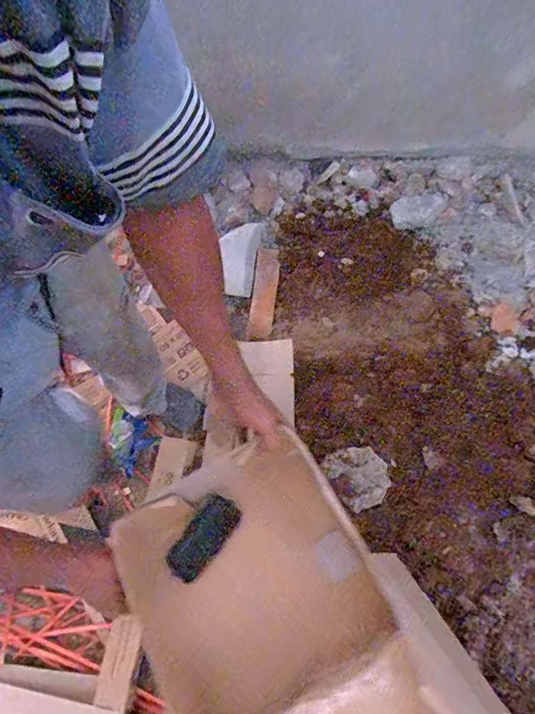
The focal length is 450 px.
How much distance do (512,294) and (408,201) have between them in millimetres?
377

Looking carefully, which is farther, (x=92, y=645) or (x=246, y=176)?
(x=246, y=176)

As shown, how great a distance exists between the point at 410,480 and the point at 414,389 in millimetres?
243

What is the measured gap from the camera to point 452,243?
124.5cm

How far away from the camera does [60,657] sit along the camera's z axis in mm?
954

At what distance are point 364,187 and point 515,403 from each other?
698 mm

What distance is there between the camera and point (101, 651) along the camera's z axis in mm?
954

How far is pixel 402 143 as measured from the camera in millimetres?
1152

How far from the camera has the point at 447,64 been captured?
0.917 m

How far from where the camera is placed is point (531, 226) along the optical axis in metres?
1.204

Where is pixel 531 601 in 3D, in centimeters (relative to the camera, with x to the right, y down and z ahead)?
(52.5, 48.5, 89.4)

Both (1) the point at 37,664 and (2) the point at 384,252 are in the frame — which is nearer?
(1) the point at 37,664

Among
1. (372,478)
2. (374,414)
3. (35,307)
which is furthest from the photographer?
(374,414)

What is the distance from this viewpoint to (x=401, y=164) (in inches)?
47.96

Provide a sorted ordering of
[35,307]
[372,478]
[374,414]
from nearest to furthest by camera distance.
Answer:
[35,307] → [372,478] → [374,414]

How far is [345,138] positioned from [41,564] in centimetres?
127.1

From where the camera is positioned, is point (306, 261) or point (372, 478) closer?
point (372, 478)

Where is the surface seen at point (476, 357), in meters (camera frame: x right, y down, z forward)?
(0.553, 0.002, 1.189)

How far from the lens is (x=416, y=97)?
1.027 m

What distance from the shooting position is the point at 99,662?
0.944m

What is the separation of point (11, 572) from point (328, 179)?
1.262 metres

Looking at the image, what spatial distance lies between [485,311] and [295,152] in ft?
2.245

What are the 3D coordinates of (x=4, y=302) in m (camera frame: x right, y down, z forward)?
(-0.292, -0.060, 0.499)
